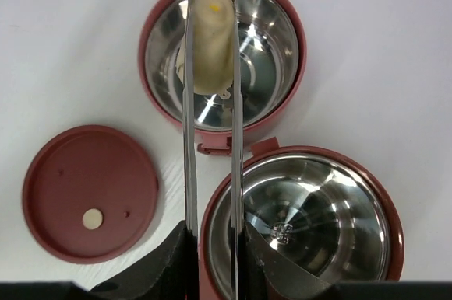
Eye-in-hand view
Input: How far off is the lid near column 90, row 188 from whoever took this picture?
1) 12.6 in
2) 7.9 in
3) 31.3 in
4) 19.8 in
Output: 1) 12.6 in
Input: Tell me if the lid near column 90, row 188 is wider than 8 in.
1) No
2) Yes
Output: 1) No
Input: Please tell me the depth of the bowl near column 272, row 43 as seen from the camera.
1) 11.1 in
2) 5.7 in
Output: 1) 11.1 in
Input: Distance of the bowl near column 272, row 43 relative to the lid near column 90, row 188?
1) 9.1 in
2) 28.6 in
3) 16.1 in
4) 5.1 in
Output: 1) 9.1 in
